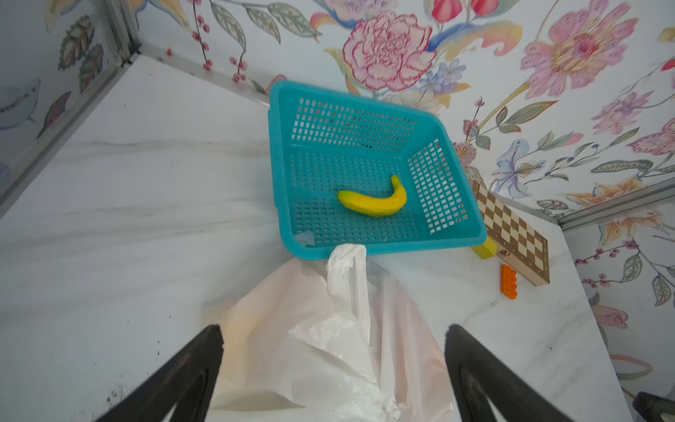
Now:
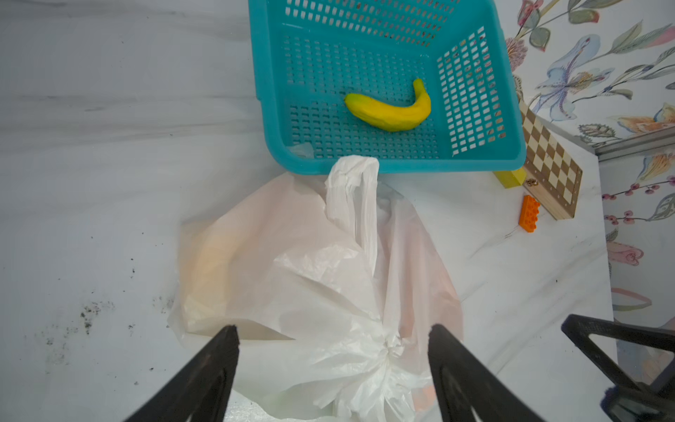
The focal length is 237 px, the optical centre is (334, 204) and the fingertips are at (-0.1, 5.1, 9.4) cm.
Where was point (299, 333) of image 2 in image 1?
[308, 400]
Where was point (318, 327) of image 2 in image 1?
[324, 392]
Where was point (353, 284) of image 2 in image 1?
[352, 351]
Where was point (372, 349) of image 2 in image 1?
[371, 411]
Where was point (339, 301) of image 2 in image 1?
[341, 366]
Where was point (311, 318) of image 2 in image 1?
[319, 384]
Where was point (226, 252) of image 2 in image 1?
[247, 329]
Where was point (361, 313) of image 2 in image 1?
[360, 377]
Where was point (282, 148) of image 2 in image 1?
[291, 236]
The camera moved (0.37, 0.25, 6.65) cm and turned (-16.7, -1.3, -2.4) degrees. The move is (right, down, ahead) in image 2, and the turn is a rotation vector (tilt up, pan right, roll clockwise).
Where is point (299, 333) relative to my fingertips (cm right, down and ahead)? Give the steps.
In image 1: (308, 400)
Lens distortion: small, but non-square pixels can throw off triangulation
Estimated depth ≈ 17.3 cm
Right of the camera ≈ -2.6 cm
Down from the camera ≈ 8.8 cm
Offset = (right, down, depth) − fingertips = (-2.6, 8.8, 17.3) − (-0.1, 5.1, 9.4) = (-2.5, 3.7, 7.9) cm
Between the fingers? no
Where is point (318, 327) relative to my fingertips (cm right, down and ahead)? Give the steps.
In image 1: (324, 392)
Lens distortion: small, but non-square pixels can throw off triangulation
Estimated depth ≈ 17.2 cm
Right of the camera ≈ -1.1 cm
Down from the camera ≈ 8.3 cm
Offset = (right, down, depth) − fingertips = (-1.1, 8.3, 17.2) − (-0.1, 5.1, 9.4) = (-1.0, 3.2, 7.8) cm
Between the fingers? no
